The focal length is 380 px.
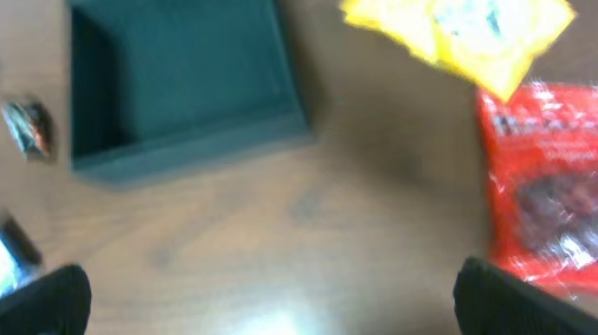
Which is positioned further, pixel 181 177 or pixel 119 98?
pixel 119 98

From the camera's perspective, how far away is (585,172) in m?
0.29

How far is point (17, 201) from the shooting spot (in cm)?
38.1

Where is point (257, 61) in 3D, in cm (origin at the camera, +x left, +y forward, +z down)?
(4.3, 38.2, -10.7)

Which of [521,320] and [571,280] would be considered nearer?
[521,320]

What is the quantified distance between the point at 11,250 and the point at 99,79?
187 millimetres

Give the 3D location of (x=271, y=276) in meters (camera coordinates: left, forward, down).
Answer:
(0.024, 0.332, 0.093)

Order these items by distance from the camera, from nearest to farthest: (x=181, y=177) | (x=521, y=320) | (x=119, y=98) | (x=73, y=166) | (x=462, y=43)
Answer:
(x=521, y=320) < (x=73, y=166) < (x=462, y=43) < (x=181, y=177) < (x=119, y=98)

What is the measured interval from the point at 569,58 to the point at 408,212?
0.634 ft

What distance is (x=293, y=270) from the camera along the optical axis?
33.1cm

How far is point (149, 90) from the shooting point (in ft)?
1.28

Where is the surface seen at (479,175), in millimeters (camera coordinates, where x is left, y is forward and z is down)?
(-148, 330, 6)

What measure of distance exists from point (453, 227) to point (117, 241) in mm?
301

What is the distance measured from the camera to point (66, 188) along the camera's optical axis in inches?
14.87

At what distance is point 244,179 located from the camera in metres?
0.35

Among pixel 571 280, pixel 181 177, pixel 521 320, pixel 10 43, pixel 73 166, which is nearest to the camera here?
pixel 521 320

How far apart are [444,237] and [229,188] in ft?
0.62

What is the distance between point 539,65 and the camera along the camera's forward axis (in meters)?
0.34

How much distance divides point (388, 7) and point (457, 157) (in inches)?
5.86

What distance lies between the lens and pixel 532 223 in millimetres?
289

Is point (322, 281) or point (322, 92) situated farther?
point (322, 92)

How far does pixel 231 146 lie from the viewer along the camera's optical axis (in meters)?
0.33

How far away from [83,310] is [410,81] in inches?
12.89
